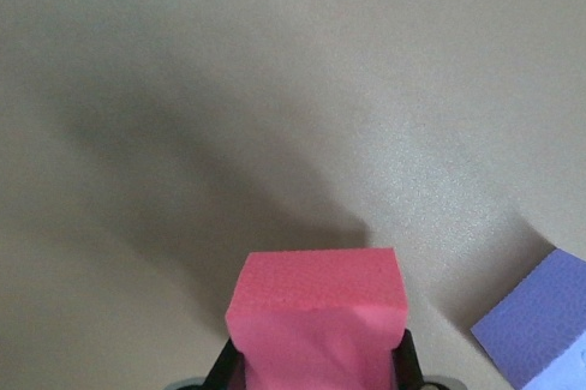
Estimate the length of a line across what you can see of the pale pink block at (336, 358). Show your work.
True size ~ 4.3 cm
Opposite edges: (245, 358), (389, 358)
Apparent size = 389 - 245 = 144 px
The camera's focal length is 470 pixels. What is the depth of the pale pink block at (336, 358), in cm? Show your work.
Distance from the camera = focal length * true size / apparent size = 470 * 4.3 / 144 = 14.0 cm
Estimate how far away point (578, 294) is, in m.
0.186
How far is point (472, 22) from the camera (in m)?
0.211
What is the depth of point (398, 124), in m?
0.213
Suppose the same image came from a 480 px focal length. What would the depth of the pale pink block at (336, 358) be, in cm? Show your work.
Distance from the camera = focal length * true size / apparent size = 480 * 4.3 / 144 = 14.3 cm
